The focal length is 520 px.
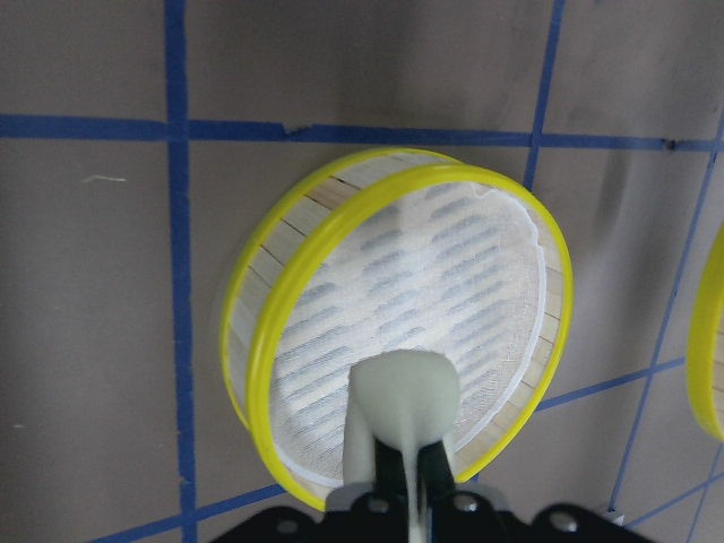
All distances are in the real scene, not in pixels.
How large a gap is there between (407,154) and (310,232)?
0.277ft

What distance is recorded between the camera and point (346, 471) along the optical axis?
151 millimetres

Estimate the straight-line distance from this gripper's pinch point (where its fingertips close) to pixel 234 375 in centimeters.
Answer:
12.6

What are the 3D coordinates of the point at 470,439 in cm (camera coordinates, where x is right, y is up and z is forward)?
(7.1, -11.6, 36.1)

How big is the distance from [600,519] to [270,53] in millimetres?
226

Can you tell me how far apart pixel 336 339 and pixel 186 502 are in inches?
5.36

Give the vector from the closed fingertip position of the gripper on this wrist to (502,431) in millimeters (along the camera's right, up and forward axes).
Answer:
(80, -51, 194)

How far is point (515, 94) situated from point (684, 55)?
0.172 meters

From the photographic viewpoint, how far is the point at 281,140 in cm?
26.2

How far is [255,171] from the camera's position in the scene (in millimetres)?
260

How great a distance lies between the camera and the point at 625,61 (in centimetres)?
36.4

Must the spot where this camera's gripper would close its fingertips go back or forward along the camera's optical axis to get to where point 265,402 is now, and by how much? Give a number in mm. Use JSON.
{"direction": "forward", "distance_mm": 77}

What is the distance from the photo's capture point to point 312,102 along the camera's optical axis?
26.3cm

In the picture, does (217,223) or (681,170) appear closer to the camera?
(217,223)

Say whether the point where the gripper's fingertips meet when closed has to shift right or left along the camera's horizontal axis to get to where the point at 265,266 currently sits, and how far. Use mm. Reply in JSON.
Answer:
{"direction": "left", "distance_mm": 59}

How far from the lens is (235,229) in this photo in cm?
26.6

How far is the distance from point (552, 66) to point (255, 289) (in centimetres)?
23.7

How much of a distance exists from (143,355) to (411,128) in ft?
0.618

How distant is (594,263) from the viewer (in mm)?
428

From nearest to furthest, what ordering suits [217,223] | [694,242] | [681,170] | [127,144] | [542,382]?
[127,144] < [217,223] < [542,382] < [681,170] < [694,242]

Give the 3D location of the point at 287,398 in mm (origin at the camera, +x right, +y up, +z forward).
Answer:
(-43, -70, 285)

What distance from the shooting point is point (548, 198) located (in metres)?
0.374

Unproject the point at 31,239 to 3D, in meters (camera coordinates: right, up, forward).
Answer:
(-0.144, 0.013, 0.223)

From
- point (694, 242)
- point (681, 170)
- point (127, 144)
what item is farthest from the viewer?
point (694, 242)

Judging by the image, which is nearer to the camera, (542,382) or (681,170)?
(542,382)

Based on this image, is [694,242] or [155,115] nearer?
[155,115]

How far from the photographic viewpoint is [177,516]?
31.0 cm
